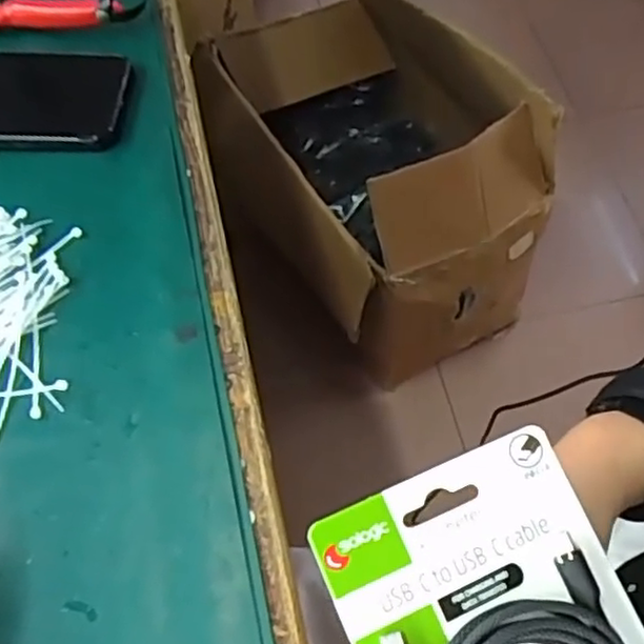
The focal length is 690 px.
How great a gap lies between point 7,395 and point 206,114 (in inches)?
36.20

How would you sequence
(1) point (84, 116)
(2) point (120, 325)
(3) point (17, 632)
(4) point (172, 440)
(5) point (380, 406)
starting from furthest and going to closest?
(5) point (380, 406), (1) point (84, 116), (2) point (120, 325), (4) point (172, 440), (3) point (17, 632)

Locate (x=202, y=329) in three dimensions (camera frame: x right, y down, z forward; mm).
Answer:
(-60, 5, 367)

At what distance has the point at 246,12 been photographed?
1.559 metres

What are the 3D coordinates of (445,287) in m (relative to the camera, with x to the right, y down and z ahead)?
(0.179, -0.048, 0.991)

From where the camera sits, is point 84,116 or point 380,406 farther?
point 380,406

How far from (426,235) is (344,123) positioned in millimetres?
482

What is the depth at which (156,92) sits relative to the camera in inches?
18.32

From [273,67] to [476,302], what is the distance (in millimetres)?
571

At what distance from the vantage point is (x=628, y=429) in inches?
11.89

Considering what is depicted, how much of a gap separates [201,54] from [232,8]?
1.099 ft

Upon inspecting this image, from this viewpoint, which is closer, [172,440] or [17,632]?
[17,632]

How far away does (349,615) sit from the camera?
239 millimetres

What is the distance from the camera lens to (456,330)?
1209 mm

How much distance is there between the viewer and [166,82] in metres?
0.469

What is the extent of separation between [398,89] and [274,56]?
23.0cm

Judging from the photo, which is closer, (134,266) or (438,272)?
(134,266)

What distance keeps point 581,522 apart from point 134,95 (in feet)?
1.214

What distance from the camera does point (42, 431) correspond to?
13.53 inches

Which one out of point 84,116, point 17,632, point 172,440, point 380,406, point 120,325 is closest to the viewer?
point 17,632

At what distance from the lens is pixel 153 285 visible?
386mm

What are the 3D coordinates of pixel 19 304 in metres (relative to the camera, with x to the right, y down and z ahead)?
(-0.152, -0.007, 0.378)

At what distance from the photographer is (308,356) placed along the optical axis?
4.074 feet
